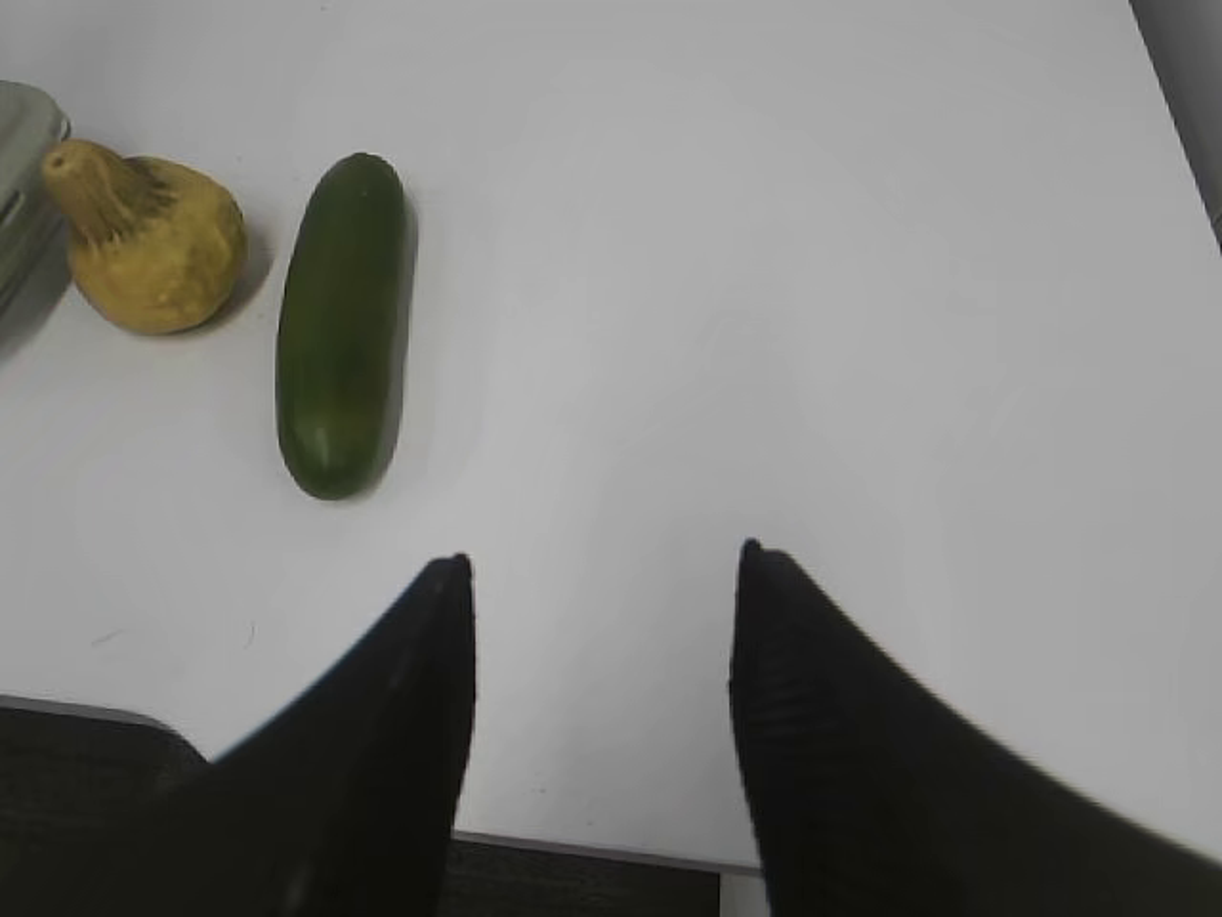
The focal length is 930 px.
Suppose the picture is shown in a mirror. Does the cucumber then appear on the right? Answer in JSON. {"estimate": "yes"}
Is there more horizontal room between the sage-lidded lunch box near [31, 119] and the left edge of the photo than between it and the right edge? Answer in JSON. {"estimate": "no"}
